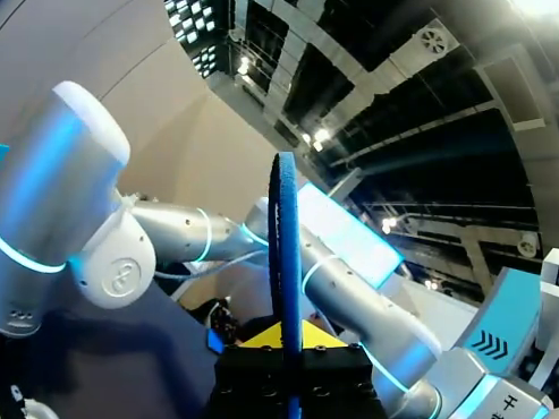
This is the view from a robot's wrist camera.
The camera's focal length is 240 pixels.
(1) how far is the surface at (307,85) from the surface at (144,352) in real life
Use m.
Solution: 8.25 m.
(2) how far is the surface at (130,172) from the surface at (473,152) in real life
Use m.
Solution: 6.76 m.
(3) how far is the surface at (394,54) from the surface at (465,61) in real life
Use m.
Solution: 1.72 m.
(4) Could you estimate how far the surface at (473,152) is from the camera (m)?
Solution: 4.38 m.
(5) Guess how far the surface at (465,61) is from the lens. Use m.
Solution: 3.09 m.
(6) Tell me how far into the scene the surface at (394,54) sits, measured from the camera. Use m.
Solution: 4.28 m.
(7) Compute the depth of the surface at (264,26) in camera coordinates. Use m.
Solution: 6.08 m.
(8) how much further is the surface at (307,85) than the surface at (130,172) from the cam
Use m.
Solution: 5.07 m.
